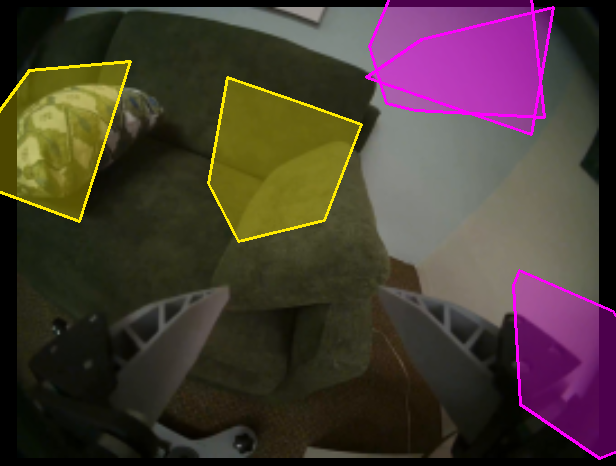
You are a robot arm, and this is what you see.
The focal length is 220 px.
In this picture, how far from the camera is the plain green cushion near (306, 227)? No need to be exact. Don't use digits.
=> Thirty-four centimetres
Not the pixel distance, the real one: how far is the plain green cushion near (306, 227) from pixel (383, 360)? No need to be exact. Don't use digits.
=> One hundred centimetres
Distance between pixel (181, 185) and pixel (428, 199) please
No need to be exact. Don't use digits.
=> One hundred twenty-three centimetres
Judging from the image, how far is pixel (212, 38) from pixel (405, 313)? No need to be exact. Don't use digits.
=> Eighty-eight centimetres
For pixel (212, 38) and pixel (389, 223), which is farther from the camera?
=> Pixel (389, 223)
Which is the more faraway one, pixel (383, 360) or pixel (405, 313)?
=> Pixel (383, 360)
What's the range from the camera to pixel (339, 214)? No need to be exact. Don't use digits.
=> Thirty-four centimetres
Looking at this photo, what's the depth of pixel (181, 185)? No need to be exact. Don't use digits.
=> Fifty-eight centimetres
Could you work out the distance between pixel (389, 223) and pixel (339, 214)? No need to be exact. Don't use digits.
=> One hundred fifteen centimetres
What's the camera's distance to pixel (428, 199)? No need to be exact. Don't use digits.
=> One hundred twenty-two centimetres
